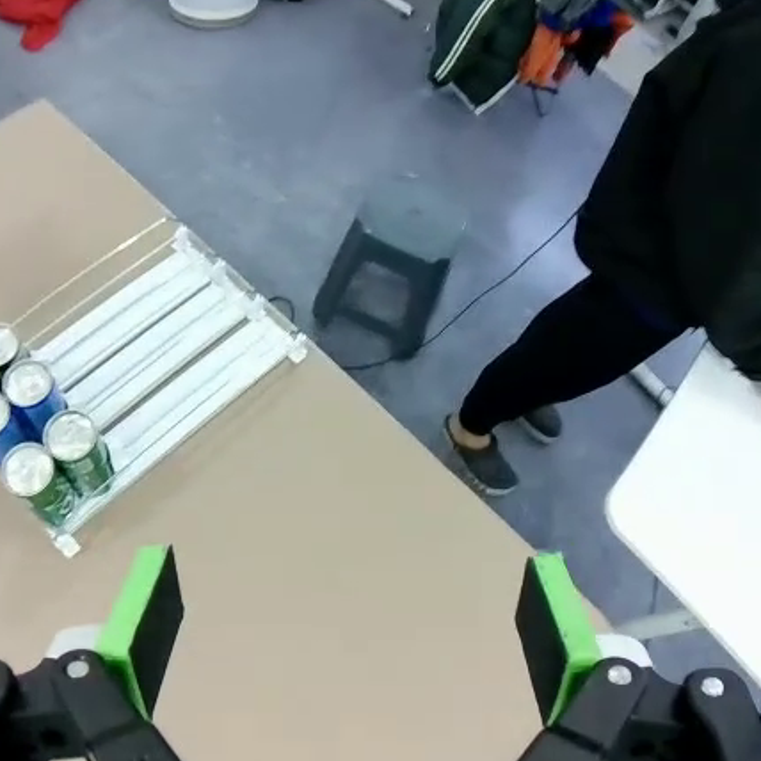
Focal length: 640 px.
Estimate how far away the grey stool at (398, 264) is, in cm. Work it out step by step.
True size ~ 27.2 cm
Edge pixels: (343, 241), (443, 283)
Size in pixels = sqrt((443 - 343)**2 + (283 - 241)**2) = 108 px
Distance = focal length * true size / size in pixels = 640 * 27.2 / 108 = 161.2 cm
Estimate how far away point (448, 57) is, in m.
2.078
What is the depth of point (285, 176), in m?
2.084
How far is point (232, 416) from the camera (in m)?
0.752
